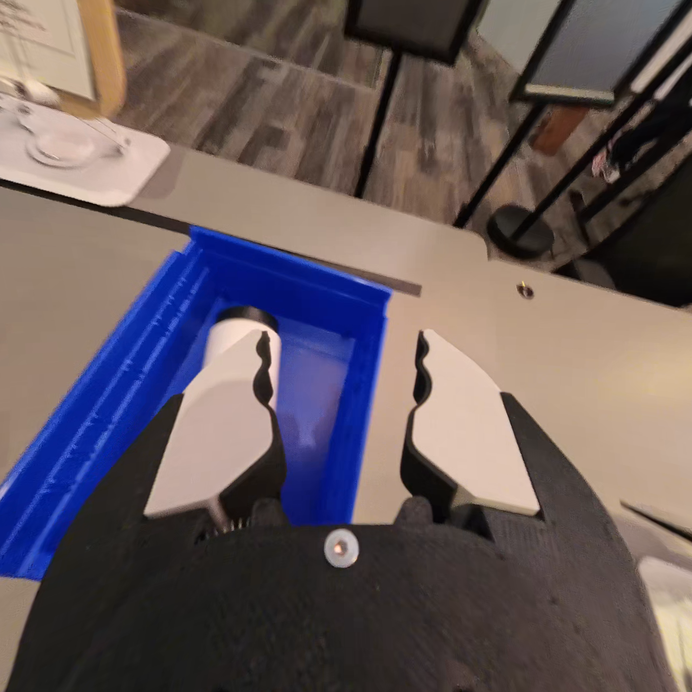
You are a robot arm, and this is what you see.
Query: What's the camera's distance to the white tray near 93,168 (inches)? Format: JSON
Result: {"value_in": 16.3}
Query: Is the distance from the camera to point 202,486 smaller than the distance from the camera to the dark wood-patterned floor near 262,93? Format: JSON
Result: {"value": true}
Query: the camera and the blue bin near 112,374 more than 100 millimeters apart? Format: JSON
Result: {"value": true}
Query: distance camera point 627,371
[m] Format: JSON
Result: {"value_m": 0.499}
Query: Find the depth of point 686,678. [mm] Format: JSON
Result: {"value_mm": 319}
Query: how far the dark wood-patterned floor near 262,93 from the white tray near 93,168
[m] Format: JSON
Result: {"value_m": 2.032}
